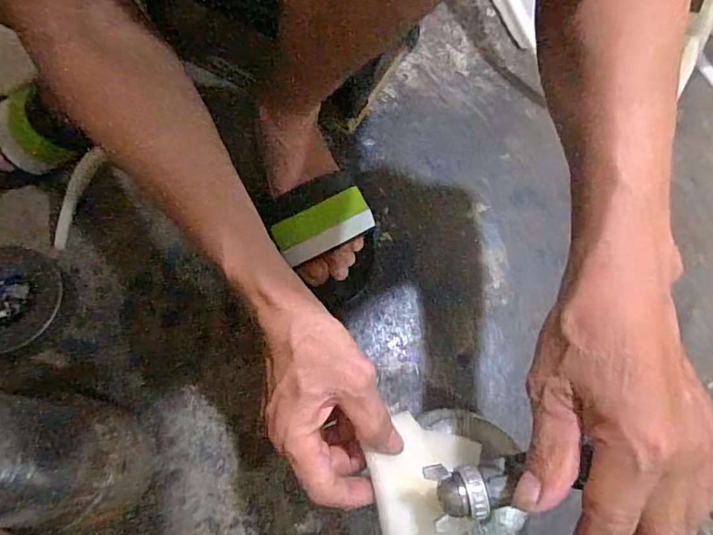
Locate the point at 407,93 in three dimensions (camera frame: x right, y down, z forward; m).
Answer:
(0.065, -0.224, 0.616)

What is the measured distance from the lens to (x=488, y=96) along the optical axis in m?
0.614

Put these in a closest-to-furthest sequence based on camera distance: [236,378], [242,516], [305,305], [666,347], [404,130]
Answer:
1. [666,347]
2. [305,305]
3. [242,516]
4. [236,378]
5. [404,130]

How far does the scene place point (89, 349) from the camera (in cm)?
46.1

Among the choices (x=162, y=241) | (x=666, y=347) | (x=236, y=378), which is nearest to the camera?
(x=666, y=347)

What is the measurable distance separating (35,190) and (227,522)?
1.391 feet

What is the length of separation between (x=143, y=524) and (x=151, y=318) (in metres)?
0.191

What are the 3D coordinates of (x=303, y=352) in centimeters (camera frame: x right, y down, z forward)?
(-3.2, 5.1, 27.8)

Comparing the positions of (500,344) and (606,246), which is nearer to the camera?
(606,246)

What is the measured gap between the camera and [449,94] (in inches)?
24.28

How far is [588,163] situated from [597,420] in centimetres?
13.3

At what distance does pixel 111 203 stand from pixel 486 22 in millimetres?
540

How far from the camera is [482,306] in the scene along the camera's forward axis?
1.648ft

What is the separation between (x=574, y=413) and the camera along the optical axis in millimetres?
224

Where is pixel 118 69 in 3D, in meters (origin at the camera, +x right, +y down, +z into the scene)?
(-0.148, -0.123, 0.286)

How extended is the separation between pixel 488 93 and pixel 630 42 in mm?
374

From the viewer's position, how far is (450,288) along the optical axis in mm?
509

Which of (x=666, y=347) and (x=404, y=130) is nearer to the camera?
(x=666, y=347)

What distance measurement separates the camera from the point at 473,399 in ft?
1.503

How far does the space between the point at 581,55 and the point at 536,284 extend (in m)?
0.286

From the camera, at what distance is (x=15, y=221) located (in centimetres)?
51.7

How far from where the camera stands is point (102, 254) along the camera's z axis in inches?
19.62

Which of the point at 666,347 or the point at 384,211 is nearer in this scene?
the point at 666,347
